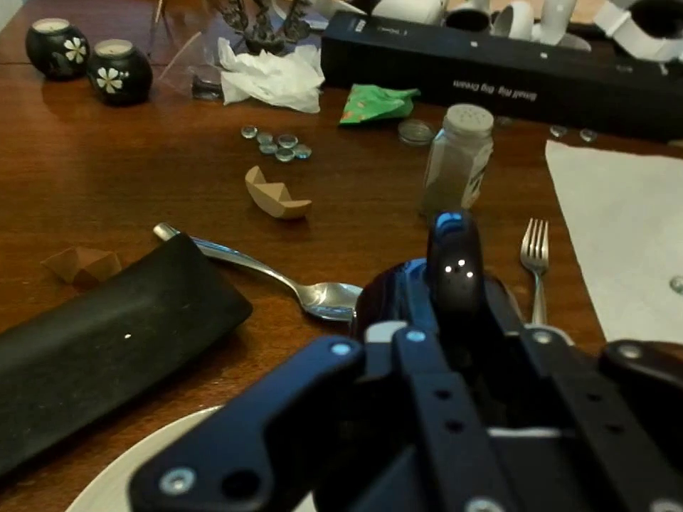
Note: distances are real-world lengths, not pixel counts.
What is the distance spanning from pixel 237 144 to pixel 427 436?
520mm

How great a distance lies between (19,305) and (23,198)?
0.129m

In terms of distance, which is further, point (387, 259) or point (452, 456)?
point (387, 259)

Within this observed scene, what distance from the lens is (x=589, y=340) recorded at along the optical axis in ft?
1.338

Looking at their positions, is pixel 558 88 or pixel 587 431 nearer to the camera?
pixel 587 431

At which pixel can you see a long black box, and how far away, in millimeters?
(504, 82), 616 millimeters

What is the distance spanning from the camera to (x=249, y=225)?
479 millimetres

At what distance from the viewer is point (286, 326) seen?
1.322 feet

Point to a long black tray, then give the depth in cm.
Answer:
(70, 370), 34.0 cm

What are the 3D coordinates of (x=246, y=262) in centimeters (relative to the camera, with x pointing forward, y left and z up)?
(43.0, 7.8, -0.5)

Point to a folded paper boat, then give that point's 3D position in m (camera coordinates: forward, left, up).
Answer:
(276, 199), at (0.469, 0.058, 0.051)

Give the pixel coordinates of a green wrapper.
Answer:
[376,104]

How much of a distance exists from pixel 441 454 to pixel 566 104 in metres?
0.633

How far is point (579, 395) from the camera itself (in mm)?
96

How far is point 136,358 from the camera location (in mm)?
351

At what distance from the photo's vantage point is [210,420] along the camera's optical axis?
95 mm

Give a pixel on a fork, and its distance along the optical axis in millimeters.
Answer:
[534, 249], 473 millimeters

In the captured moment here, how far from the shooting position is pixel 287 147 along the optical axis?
56.0 centimetres

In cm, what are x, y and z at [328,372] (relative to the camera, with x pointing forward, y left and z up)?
(11.0, 0.3, -2.5)

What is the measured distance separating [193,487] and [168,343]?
0.969 ft

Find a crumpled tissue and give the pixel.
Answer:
(272, 78)

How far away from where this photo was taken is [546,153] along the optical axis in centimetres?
59.5

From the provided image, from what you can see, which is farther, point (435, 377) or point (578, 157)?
point (578, 157)
